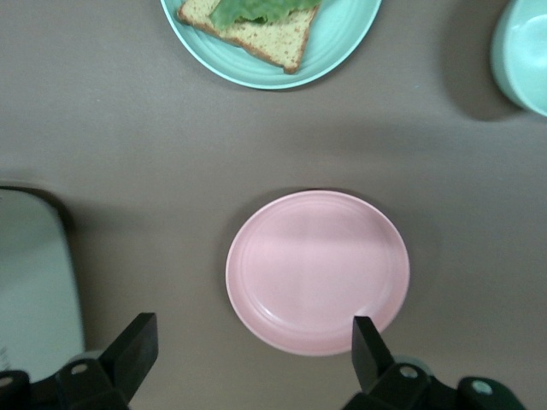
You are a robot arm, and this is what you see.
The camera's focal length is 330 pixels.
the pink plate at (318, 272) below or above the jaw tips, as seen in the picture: above
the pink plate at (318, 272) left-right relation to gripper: right
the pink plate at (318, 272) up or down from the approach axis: down
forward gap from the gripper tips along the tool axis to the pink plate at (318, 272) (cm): 21.6
